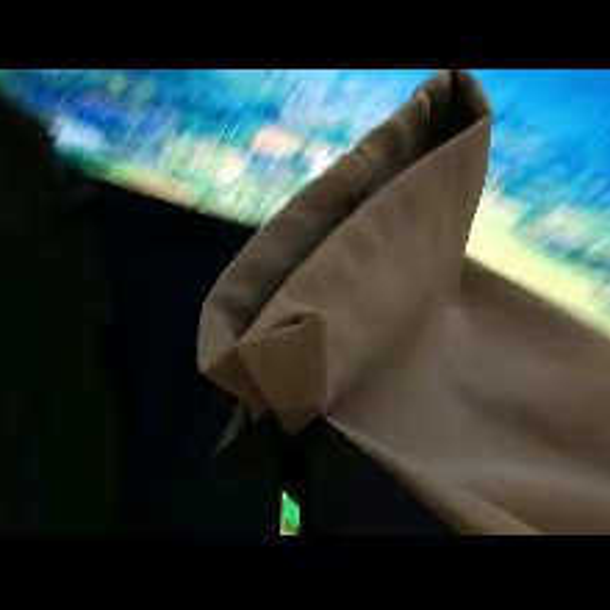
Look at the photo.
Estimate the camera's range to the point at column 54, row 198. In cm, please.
39.6 centimetres
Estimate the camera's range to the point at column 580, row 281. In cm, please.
36.0 centimetres
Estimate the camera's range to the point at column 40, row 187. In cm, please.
39.6 centimetres
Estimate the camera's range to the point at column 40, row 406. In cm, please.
37.8 centimetres
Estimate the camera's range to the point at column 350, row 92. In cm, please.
39.4 centimetres
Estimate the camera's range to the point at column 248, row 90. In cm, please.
40.5 centimetres
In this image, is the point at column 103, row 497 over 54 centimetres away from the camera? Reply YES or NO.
NO
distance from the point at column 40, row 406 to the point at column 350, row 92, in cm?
25.7 centimetres
